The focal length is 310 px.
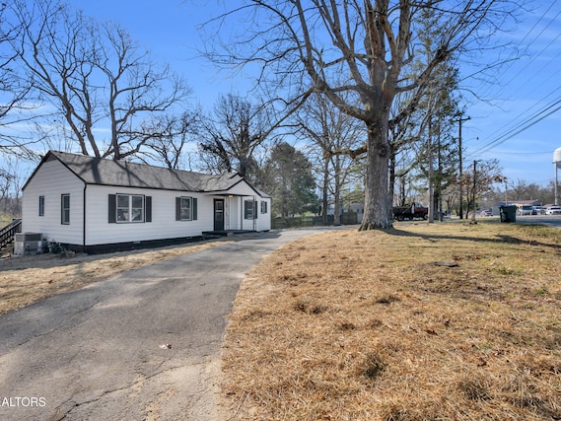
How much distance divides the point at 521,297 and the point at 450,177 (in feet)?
94.0

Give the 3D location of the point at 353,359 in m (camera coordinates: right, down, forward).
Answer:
(0.63, 1.30, 2.75)

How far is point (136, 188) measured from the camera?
13.9 meters

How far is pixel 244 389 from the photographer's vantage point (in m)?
2.50

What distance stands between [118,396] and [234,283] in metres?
3.72

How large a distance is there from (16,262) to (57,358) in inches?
442

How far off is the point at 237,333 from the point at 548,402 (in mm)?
2771

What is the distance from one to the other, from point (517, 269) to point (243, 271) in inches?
205

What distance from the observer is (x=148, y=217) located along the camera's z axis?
1449cm

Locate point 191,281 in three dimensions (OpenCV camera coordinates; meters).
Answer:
(-1.86, 1.49, 6.51)

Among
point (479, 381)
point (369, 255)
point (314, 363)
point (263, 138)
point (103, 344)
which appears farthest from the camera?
point (263, 138)

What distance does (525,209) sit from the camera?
57.4 meters

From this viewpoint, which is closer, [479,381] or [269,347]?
[479,381]

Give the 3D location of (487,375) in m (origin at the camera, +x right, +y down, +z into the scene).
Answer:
(1.50, 1.20, 2.32)

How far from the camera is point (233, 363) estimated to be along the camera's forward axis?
2.95 meters

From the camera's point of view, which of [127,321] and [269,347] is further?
[127,321]

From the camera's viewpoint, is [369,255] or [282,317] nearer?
[282,317]

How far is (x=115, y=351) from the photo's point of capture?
335cm

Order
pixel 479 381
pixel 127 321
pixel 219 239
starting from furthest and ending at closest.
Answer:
pixel 219 239
pixel 127 321
pixel 479 381

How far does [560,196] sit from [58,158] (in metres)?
82.0

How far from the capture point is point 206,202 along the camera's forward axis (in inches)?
707

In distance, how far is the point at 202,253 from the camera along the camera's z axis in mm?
10331

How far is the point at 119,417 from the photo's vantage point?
2265 millimetres
